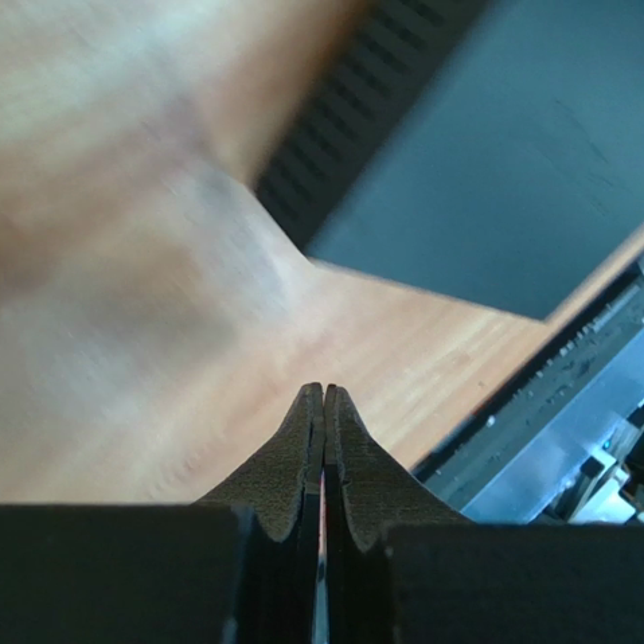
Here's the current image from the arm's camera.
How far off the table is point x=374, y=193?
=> Its height is 2.7 cm.
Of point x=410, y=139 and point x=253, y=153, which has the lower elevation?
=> It's point x=253, y=153.
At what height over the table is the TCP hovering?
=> The tips are 3.0 cm up.
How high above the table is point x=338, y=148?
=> It's 1.6 cm up.
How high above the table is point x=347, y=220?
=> It's 2.6 cm up.
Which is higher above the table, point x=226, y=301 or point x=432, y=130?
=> It's point x=432, y=130.
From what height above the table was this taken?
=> It's 9.9 cm up.
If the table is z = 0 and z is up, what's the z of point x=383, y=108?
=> Its height is 2.1 cm.
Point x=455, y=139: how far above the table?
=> Its height is 2.8 cm.
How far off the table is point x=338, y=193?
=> Its height is 2.3 cm.
